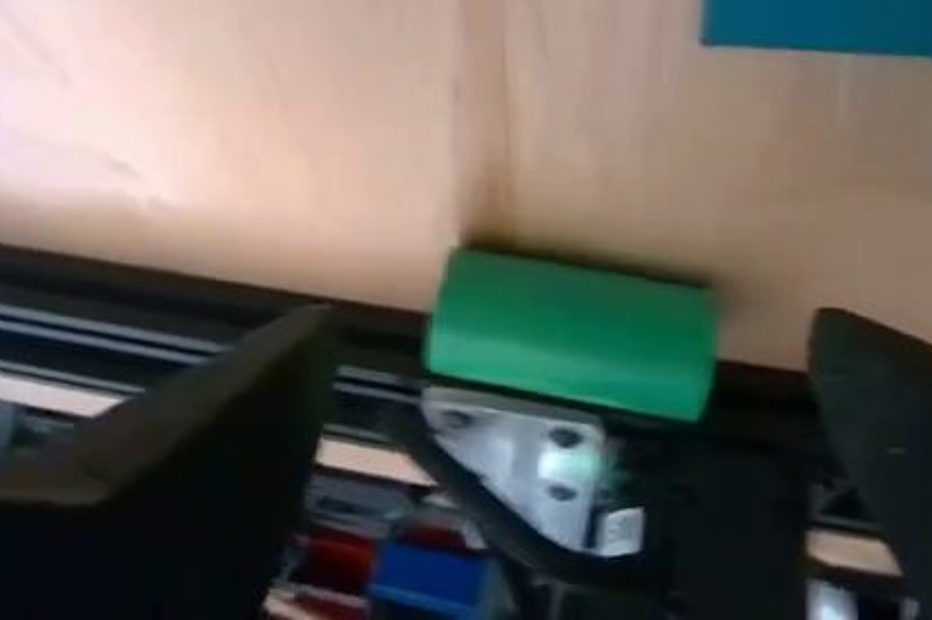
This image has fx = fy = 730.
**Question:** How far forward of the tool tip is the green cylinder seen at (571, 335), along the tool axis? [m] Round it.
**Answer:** 0.04 meters.

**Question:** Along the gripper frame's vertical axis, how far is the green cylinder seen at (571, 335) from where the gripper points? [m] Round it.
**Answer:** 0.02 meters down.

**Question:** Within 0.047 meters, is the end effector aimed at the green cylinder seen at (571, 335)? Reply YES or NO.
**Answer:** YES.

